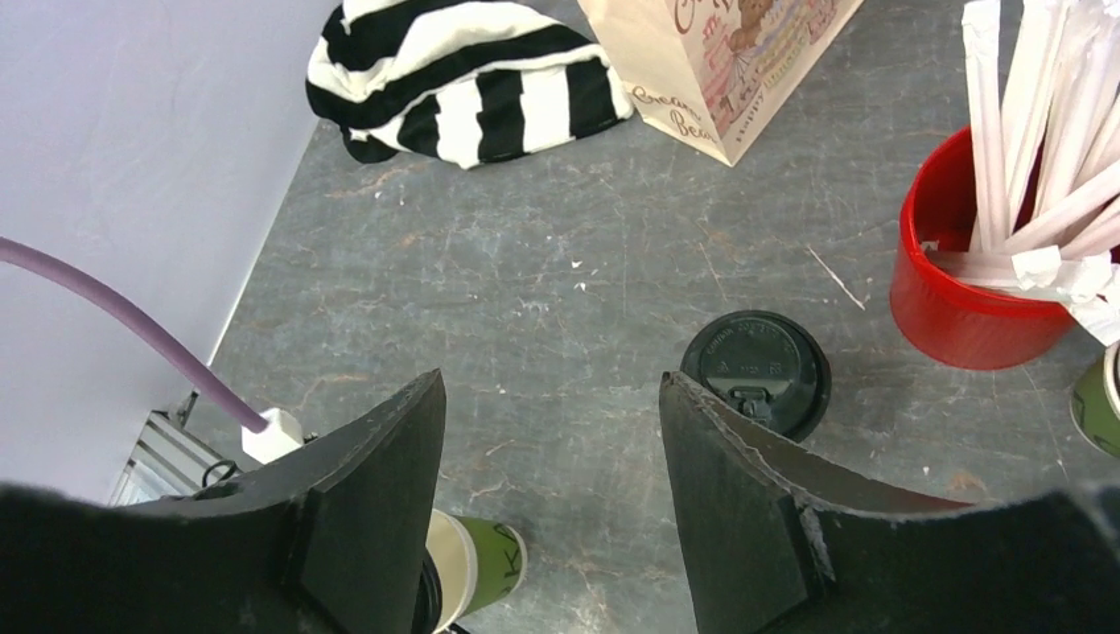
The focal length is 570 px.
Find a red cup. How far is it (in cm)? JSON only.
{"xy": [978, 329], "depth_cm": 31.0}
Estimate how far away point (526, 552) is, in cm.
49.8
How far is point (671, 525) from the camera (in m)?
0.454
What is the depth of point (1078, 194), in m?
0.274
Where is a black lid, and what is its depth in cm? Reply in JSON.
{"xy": [756, 359], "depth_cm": 34.7}
